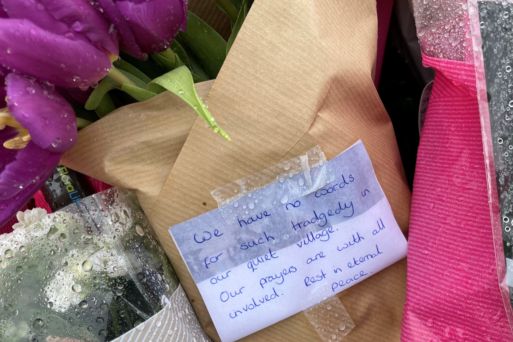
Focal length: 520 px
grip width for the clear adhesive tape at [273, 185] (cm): 2
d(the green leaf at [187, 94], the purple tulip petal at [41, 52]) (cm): 6
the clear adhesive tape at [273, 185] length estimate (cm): 6
